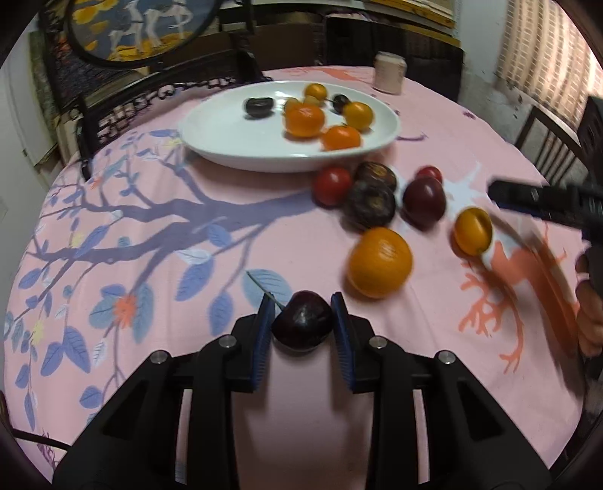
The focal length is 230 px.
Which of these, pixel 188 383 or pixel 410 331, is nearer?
pixel 188 383

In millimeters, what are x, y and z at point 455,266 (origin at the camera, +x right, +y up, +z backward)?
(118, -21, -148)

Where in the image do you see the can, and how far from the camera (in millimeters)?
(389, 72), 354 millimeters

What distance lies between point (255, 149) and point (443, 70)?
6.000 feet

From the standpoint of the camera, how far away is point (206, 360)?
64 mm

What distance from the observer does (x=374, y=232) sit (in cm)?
12.7

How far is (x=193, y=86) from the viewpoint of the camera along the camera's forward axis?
34.3 centimetres

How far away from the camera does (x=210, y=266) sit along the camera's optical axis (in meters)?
0.15

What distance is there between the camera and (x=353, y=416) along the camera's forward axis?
0.09 m

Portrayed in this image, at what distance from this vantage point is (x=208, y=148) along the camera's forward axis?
17.0cm

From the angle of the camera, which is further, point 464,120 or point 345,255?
point 464,120

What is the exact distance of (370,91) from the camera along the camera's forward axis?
0.39 m

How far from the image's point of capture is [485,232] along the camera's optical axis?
0.14m

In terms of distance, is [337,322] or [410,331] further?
[410,331]

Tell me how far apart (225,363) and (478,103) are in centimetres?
180.1

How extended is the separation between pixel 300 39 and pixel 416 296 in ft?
3.99

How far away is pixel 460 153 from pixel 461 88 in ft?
4.83

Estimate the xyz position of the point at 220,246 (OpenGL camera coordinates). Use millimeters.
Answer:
(-58, -5, -159)
